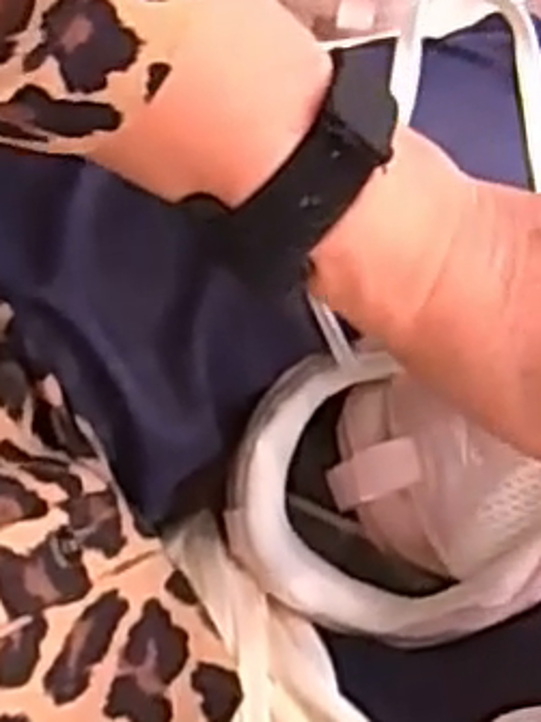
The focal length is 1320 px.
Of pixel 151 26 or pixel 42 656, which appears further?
pixel 42 656

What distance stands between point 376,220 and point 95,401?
0.501ft

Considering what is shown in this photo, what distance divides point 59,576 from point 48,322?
10.2 cm

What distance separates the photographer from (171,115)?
30.1 cm

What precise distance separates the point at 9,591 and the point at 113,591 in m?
0.042

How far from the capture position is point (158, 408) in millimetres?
441

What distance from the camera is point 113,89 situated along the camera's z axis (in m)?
0.295

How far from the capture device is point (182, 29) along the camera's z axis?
11.55 inches

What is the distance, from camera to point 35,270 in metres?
0.424

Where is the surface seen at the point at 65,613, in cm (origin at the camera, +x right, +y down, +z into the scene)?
(-5.2, 6.3, 35.7)

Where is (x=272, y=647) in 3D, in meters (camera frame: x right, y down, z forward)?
(0.001, 0.089, 0.436)

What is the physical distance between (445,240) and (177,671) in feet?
0.475

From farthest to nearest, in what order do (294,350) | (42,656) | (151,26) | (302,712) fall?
(294,350), (302,712), (42,656), (151,26)

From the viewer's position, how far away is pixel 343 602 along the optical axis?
45.9cm

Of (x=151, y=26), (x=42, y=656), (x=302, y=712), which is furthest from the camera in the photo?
(x=302, y=712)

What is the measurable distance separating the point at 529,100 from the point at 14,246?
0.177m

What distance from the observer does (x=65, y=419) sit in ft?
1.375

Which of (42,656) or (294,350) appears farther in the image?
(294,350)

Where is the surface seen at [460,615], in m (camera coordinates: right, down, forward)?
(0.062, 0.082, 0.444)

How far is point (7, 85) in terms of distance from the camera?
0.946ft

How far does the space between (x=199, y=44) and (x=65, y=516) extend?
0.460 ft
